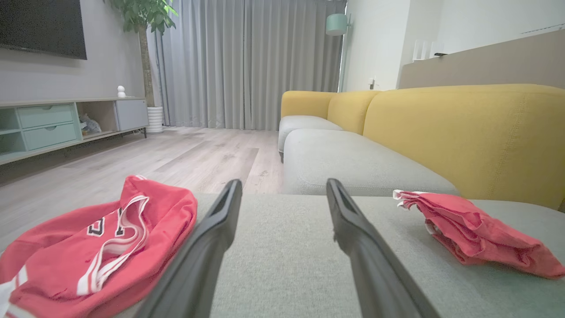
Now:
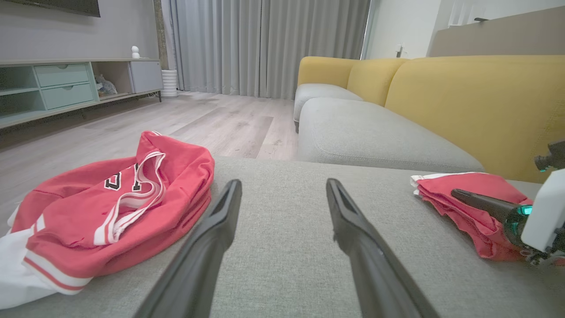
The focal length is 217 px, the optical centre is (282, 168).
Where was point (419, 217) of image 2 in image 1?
[393, 244]
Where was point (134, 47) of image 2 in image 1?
[120, 87]
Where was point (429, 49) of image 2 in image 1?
[398, 81]
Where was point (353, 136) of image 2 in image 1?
[333, 166]
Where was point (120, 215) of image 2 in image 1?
[103, 263]
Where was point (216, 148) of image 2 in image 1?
[202, 182]
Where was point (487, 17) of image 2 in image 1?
[446, 51]
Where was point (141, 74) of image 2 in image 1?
[126, 112]
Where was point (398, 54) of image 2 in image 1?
[371, 86]
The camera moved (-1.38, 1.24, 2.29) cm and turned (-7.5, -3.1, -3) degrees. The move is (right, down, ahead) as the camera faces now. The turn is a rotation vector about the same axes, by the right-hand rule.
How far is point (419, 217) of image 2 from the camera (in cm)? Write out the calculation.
In image 1: (393, 244)
Lens distortion: small
Without the rotation = (393, 244) rotated by (7.5, 3.1, 3) degrees = (400, 221)
Shift in x = 400 - 419 = -19 px
Pixels from centre = 400 - 282 = 118 px
Depth = (focal length · move right - pixels from centre · move ahead) / shift = (217 · (-1.38) - 118 · 2.29) / (-19) = (-299.46 - 270.22) / (-19) = -569.68 / (-19) = 30.0 cm
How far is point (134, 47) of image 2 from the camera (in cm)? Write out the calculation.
In image 1: (120, 87)
Lens distortion: small
Without the rotation = (120, 87) rotated by (7.5, 3.1, 3) degrees = (134, 48)
Shift in y = 48 - 47 = 1 px, too small to triangulate
Estimated depth ≈ 238.6 cm
